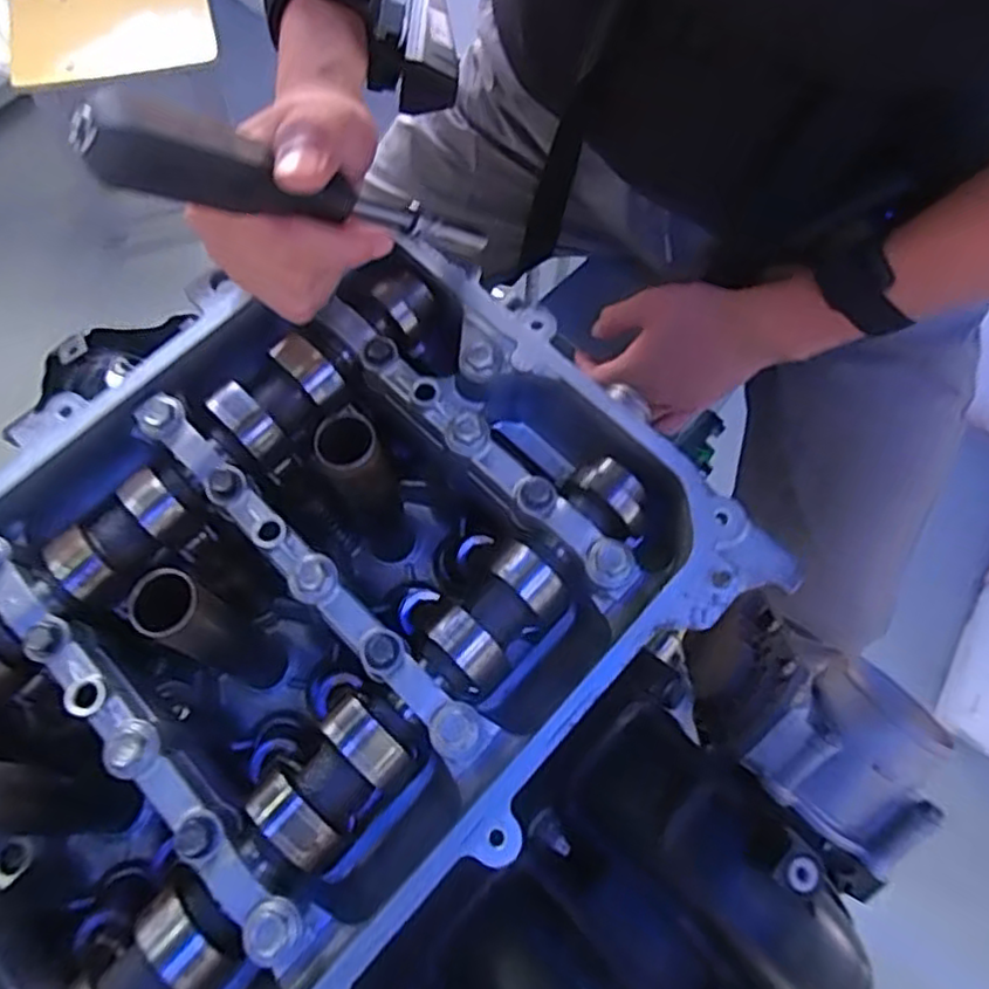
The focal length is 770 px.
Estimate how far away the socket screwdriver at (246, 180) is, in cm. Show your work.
Opposite edges: (70, 128), (487, 240)
Physical span parallel to the image plane ≈ 15.8 cm
Apparent span = √((487 − 70)² + (240 − 128)²) = 432 px
Depth = focal length × physical span ÷ apparent span = 770 × 15.8 ÷ 432 = 28.2 cm
